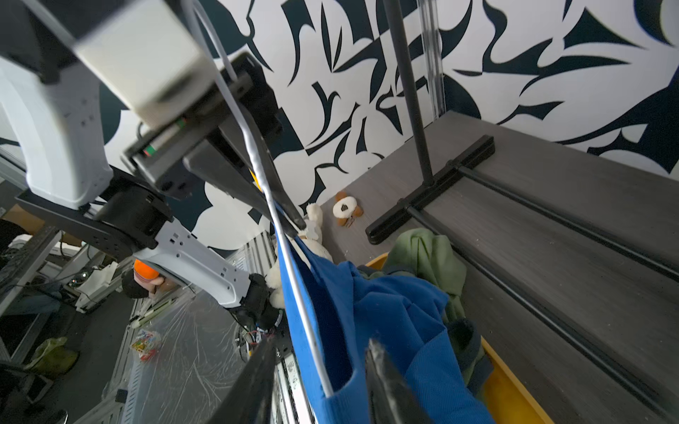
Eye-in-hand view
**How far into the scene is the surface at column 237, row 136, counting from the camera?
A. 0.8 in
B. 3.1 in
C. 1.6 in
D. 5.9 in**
D.

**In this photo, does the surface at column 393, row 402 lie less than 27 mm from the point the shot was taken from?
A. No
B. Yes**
A.

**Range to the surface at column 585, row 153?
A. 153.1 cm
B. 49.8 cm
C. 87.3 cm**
B.

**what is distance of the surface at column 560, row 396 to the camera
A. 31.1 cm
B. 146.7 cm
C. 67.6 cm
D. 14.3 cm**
A.

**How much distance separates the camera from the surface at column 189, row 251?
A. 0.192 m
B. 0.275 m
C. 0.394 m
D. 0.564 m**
C.

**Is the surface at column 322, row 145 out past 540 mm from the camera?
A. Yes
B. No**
A.

